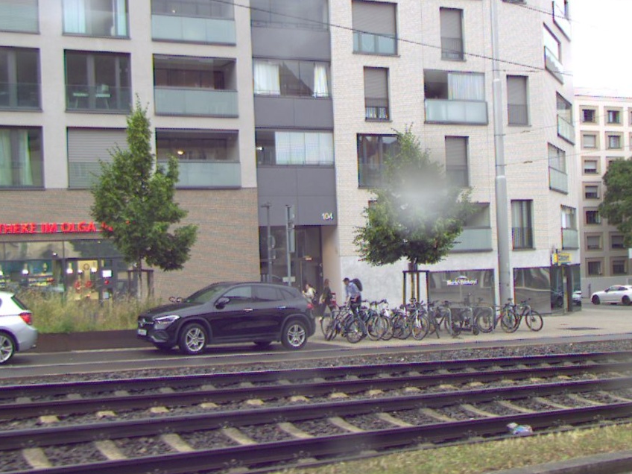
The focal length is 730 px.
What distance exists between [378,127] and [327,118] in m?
2.43

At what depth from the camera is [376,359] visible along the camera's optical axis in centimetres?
1262

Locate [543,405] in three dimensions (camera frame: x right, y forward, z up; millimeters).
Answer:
(2848, 9295, -2045)

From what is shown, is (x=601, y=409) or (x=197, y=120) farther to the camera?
(x=197, y=120)

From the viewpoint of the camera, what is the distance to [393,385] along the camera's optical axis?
10.6 m

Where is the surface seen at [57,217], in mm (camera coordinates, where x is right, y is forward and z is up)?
(-9919, 27631, 712)

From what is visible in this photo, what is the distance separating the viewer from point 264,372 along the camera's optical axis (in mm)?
11476

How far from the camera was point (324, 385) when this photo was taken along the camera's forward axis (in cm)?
1016

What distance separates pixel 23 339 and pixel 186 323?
11.6 feet

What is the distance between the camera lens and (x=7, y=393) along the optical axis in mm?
9319

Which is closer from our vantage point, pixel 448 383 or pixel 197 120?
pixel 448 383

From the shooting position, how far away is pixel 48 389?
9688 mm

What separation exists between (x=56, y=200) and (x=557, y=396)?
73.8 feet

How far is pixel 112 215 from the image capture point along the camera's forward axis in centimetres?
2143

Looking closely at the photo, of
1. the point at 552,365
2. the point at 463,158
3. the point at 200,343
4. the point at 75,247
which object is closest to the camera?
the point at 552,365

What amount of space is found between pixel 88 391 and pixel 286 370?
3.17 meters

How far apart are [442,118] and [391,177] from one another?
10.3 m

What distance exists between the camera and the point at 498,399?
9.43 metres

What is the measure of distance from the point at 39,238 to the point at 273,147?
10.2 meters

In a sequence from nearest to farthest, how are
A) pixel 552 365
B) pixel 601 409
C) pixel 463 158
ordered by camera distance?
pixel 601 409
pixel 552 365
pixel 463 158

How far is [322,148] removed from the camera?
106 ft

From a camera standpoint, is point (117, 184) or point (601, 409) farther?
point (117, 184)

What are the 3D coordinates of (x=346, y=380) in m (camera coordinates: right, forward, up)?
(0.43, 10.39, -1.96)
